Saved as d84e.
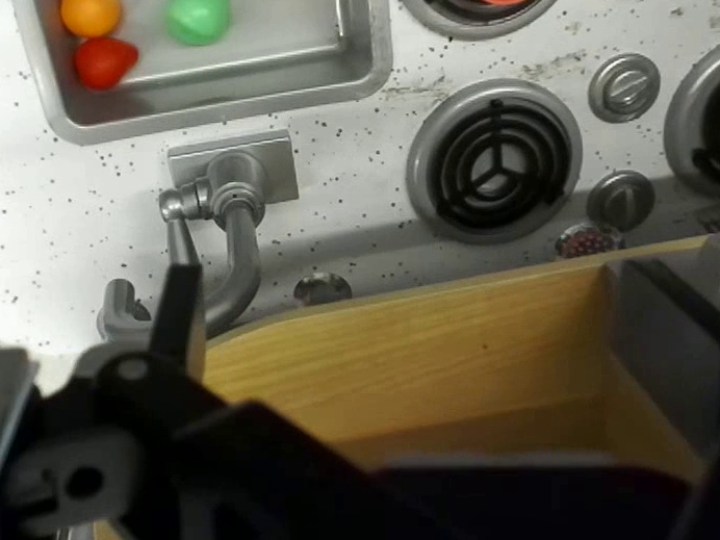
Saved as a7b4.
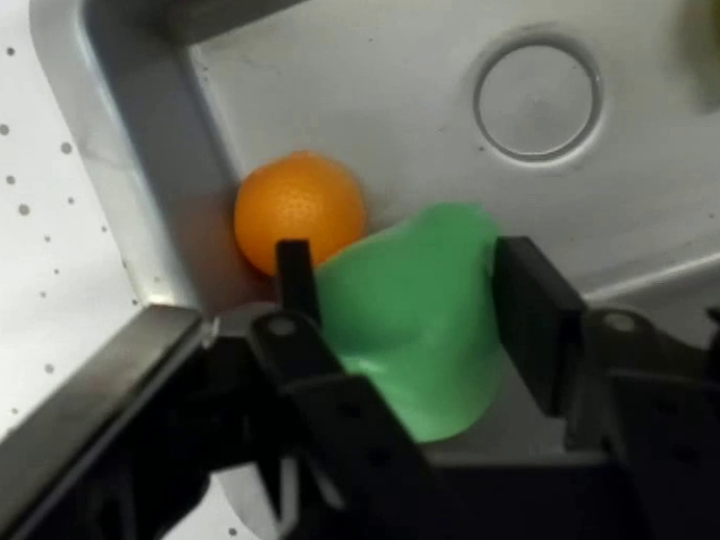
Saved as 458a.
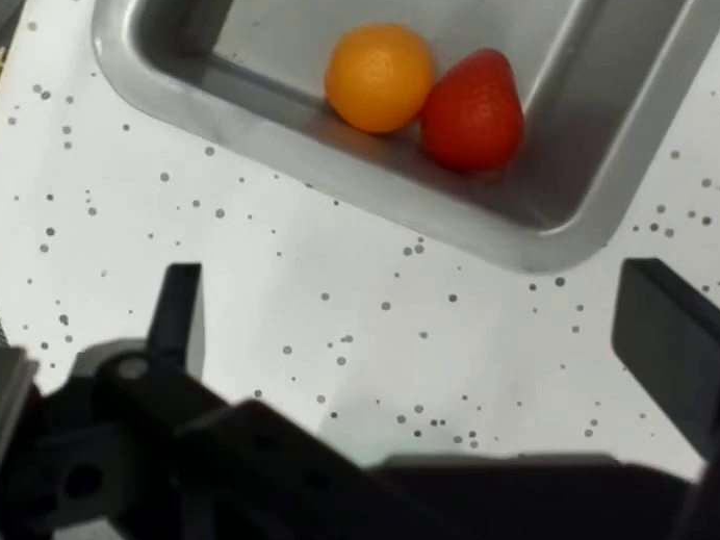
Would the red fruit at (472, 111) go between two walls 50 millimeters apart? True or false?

True.

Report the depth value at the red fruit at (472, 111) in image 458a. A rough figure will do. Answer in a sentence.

The red fruit at (472, 111) in image 458a sits 258 millimeters from the camera.

